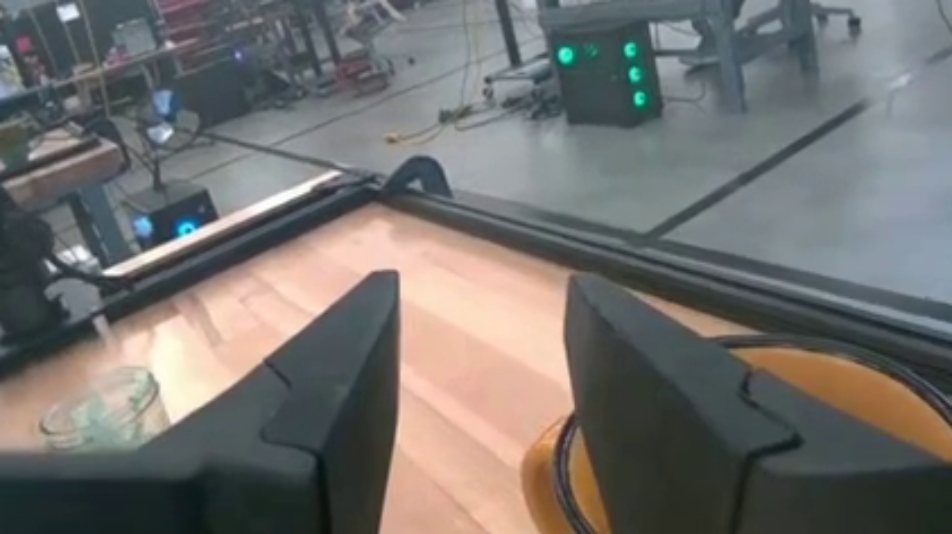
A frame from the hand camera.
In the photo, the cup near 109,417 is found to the left of the gripper.
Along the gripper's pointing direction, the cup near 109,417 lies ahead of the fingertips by 0.261 metres.
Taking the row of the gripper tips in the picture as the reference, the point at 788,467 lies below it.
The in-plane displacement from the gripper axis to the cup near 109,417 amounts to 0.194 metres left and 0.221 metres down.
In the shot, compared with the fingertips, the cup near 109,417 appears lower.
